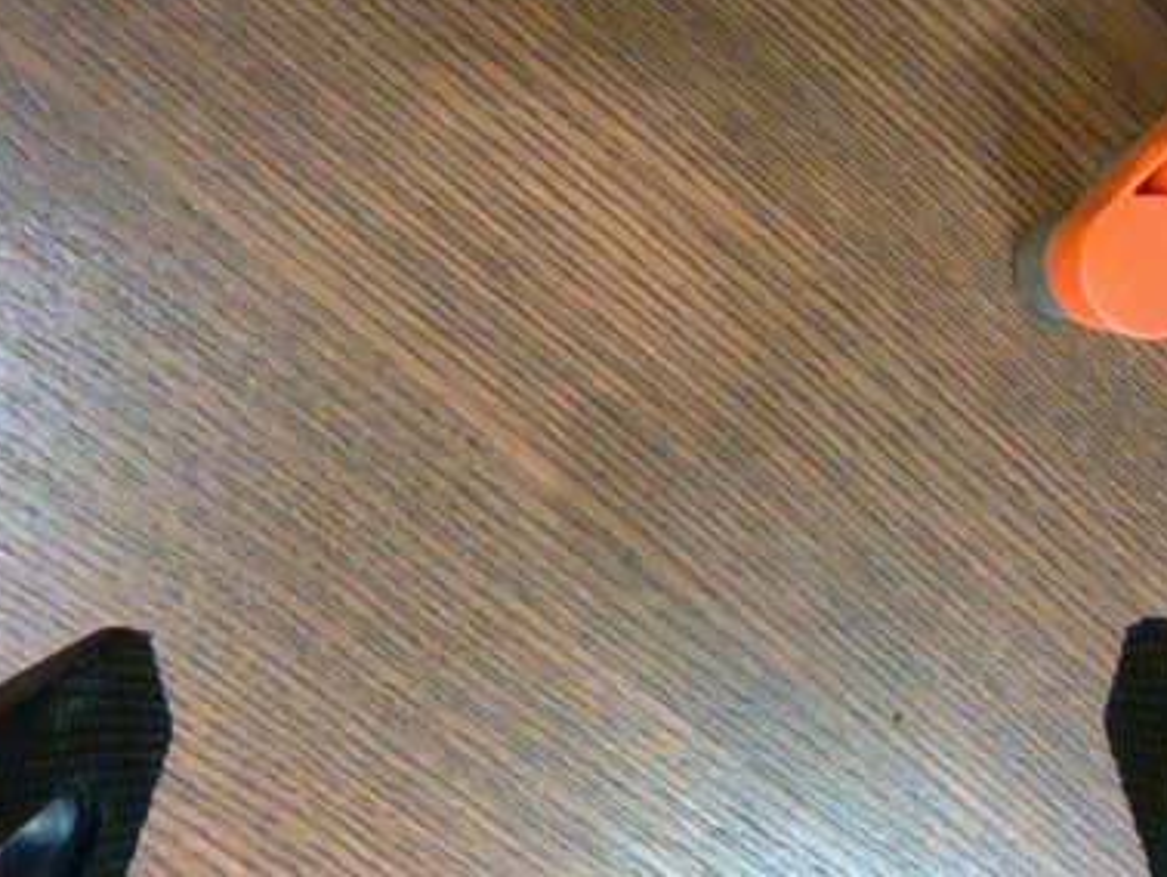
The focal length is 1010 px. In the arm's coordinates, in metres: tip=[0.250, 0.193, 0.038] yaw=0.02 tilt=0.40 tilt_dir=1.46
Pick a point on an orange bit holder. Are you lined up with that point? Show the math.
Orange bit holder: at (1131, 264)
Going straight down, the gripper lands at: (619, 534)
Gap right in the picture ≈ 0.064 m
Gap up in the picture ≈ 0.040 m
Picture right, in the arm's axes = (cos(yaw), sin(yaw)) = (cos(0.02), sin(0.02)) = (1.000, 0.020)
Picture up, in the arm's axes = (-sin(yaw), cos(yaw)) = (-0.020, 1.000)
Move = gap right * picture right + gap up * picture up = 0.064 * (1.000, 0.020) + 0.040 * (-0.020, 1.000) = (0.063, 0.041) m
Goal = tip + move = (0.250, 0.193) + (0.063, 0.041) = (0.313, 0.234) m
Length of the move = sqrt(0.063^2 + 0.041^2) = 0.075 m
Lined up (within 0.02 m)? 0.075 >= 0.02, so no
